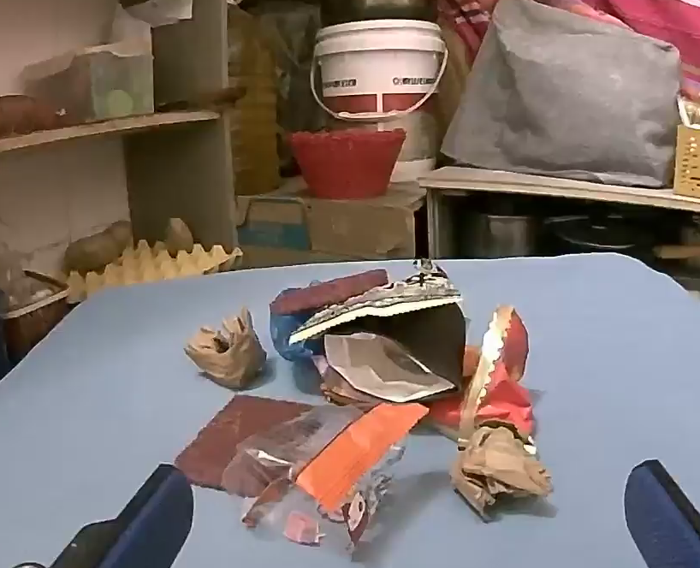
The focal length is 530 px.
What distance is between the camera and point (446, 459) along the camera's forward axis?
28.8cm

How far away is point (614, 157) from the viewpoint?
88.8cm

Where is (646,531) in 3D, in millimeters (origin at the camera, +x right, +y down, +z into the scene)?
(60, 51, 87)

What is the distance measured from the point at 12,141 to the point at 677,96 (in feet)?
3.49

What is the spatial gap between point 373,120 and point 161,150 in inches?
17.66

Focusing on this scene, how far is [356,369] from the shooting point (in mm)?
323

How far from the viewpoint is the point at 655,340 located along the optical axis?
40.8 cm

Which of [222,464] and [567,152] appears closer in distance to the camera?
[222,464]

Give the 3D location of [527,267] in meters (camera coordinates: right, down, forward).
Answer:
(0.212, -0.022, 0.610)

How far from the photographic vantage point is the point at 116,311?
558 millimetres

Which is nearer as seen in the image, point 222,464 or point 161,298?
point 222,464

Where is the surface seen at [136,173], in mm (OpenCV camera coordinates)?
(-442, -231, 1013)

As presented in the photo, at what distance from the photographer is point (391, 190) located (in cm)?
103.3

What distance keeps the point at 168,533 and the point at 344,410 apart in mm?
255

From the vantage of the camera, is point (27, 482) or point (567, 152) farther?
point (567, 152)

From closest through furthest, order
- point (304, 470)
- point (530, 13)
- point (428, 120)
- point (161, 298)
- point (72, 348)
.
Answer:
point (304, 470)
point (72, 348)
point (161, 298)
point (530, 13)
point (428, 120)

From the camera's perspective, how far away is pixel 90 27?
0.84 meters

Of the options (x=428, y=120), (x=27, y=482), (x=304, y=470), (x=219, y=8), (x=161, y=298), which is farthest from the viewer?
(x=428, y=120)

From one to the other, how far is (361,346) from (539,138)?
81.8 cm

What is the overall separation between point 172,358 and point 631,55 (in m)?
0.92

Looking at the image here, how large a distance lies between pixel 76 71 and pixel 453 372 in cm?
70.7

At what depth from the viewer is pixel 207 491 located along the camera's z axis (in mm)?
273

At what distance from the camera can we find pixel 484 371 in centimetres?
29.3
